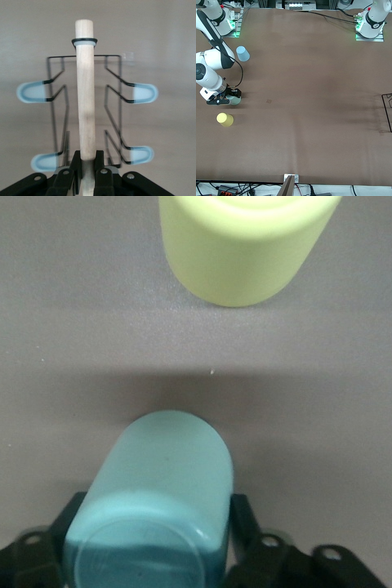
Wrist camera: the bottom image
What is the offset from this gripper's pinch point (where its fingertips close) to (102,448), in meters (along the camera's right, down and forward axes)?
(-0.038, -0.027, 0.019)

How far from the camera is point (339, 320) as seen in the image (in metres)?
0.168

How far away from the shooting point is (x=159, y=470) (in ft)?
0.409

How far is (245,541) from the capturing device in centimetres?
11.9

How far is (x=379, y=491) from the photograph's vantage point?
180 mm

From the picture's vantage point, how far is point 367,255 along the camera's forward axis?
163 millimetres

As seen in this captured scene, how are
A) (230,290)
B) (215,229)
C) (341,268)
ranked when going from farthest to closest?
(341,268), (230,290), (215,229)

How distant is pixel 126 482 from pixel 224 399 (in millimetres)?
78

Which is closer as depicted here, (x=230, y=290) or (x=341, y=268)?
(x=230, y=290)

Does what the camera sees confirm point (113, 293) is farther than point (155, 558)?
Yes

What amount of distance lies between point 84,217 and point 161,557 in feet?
0.548

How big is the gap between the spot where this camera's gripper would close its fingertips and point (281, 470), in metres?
0.069

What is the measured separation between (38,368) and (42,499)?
0.261 feet

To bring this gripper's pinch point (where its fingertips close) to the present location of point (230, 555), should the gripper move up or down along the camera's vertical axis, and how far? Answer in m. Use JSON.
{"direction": "down", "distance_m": 0.030}

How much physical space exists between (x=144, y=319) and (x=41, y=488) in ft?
0.389

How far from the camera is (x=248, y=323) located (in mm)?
170

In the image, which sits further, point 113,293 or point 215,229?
point 113,293

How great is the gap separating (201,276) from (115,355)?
6.8cm

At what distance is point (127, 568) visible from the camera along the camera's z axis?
0.107 metres

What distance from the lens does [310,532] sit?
18.5 centimetres

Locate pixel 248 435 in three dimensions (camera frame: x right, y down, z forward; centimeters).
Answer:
(2.9, 2.4, 17.8)

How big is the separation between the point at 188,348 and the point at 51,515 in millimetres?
132

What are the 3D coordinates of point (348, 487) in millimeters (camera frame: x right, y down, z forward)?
(86, 54, 180)

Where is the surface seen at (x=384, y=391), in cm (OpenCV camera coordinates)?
(10.1, 0.0, 17.3)

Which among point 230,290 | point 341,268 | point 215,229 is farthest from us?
point 341,268

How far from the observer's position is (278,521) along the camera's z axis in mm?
185

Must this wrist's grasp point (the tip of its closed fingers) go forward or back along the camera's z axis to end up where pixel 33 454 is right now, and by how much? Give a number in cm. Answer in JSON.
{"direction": "forward", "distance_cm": 2.1}
